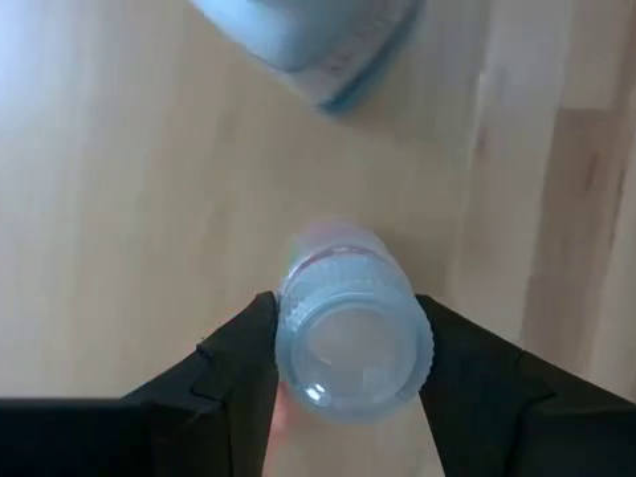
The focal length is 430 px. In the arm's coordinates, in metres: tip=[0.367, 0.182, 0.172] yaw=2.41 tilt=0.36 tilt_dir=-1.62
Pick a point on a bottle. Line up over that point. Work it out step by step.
Bottle: pixel (353, 339)
Going straight down, the gripper lands at: (352, 316)
Error right in the picture ≈ 0.004 m
Error up in the picture ≈ 0.002 m
Picture right, in the arm's axes = (cos(yaw), sin(yaw)) = (cos(2.41), sin(2.41)) = (-0.744, 0.668)
Picture up, in the arm's axes = (-sin(yaw), cos(yaw)) = (-0.668, -0.744)
Move = error right * picture right + error up * picture up = 0.004 * (-0.744, 0.668) + 0.002 * (-0.668, -0.744) = (-0.004, 0.001) m
Target = tip + move = (0.367, 0.182) + (-0.004, 0.001) = (0.363, 0.183) m
Distance to move = sqrt((-0.004)^2 + 0.001^2) = 0.004 m
Lined up before moving (within 0.02 m)? 0.004 < 0.02, so yes
